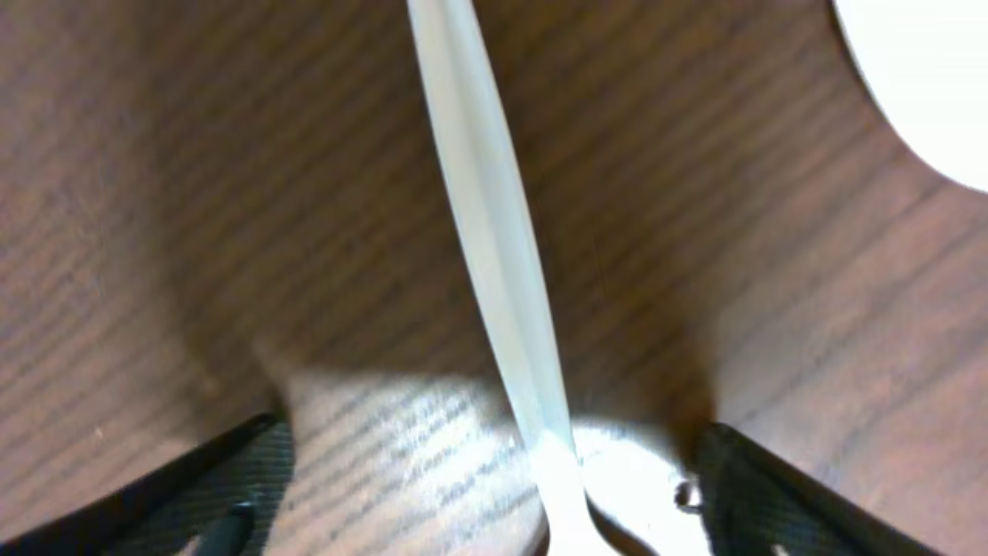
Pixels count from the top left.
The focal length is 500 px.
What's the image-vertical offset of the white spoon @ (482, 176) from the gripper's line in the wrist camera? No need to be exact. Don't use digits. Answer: Up by five centimetres
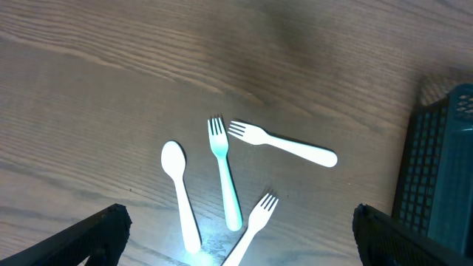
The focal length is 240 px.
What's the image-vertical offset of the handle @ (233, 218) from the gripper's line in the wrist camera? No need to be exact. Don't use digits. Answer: Down by eighteen centimetres
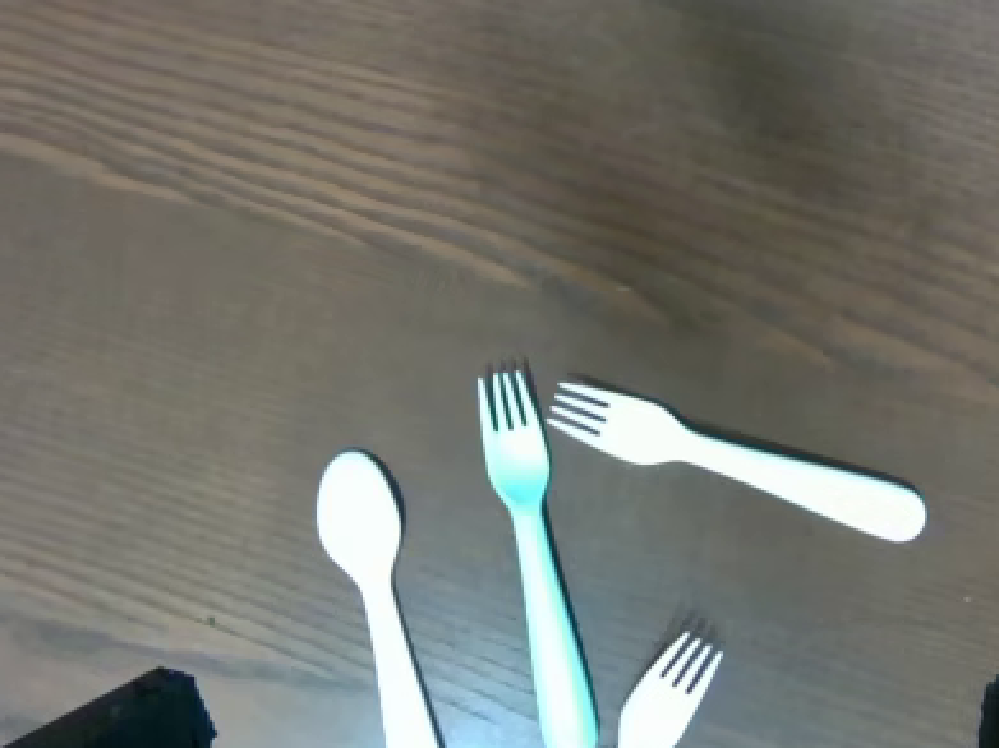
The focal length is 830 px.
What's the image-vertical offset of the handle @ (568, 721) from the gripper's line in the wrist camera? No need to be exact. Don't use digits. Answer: Down by eighteen centimetres
